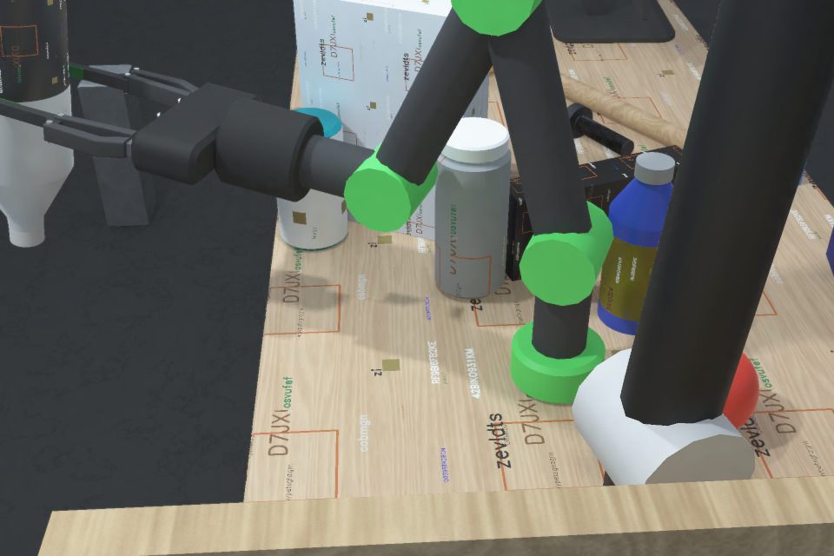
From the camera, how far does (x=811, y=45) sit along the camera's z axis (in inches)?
14.60

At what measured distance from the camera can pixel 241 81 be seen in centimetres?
293.2

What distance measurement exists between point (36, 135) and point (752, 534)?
2.263 ft

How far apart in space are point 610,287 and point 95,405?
3.995 ft

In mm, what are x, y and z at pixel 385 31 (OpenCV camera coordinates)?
(-27, -213, 859)

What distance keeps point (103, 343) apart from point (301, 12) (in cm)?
120.3

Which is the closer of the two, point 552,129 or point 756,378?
point 552,129

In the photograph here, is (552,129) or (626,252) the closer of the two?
(552,129)

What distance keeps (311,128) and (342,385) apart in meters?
0.20

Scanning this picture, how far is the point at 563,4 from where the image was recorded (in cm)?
147.1

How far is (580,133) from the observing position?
113.5cm

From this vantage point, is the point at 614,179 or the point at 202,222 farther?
the point at 202,222

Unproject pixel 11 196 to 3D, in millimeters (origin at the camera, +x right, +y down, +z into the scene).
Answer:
(-349, -70, 853)

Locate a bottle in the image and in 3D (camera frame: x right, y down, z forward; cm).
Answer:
(634, 241), at (17.3, -2.9, 78.7)

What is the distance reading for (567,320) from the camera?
736 mm

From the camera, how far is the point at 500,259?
86.5 centimetres

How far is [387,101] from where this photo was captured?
2.942 ft

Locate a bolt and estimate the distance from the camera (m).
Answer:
(597, 130), 1.098 m

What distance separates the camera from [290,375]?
0.80 meters
